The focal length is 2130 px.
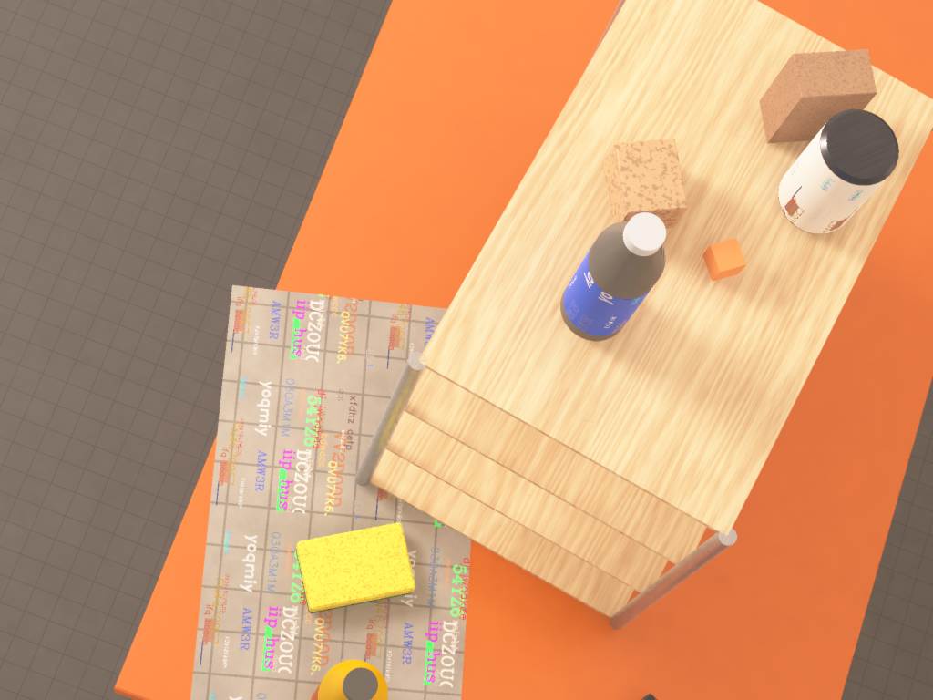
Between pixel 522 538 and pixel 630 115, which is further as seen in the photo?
pixel 522 538

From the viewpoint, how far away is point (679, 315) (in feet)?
5.799

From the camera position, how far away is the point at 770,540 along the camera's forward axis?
2.149 metres

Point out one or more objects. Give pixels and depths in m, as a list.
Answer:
- block (724,259): 1.763 m
- bottle (614,277): 1.621 m

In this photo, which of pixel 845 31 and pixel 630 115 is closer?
pixel 630 115

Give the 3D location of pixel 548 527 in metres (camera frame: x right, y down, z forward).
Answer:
(0.077, 0.165, 1.973)

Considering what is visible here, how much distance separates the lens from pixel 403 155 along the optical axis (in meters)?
2.210

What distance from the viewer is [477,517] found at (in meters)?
2.103

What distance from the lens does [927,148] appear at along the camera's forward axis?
2.309m

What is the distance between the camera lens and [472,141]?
2227 mm

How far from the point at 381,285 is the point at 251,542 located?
297mm

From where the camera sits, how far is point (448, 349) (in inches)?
68.01

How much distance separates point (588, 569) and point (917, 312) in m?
0.463

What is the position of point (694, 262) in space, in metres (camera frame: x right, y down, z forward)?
(0.192, -0.073, 1.784)

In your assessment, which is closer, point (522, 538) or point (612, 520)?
point (612, 520)

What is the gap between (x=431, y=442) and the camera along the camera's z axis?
6.494ft

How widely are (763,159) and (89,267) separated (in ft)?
4.382

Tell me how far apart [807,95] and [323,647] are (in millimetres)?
717
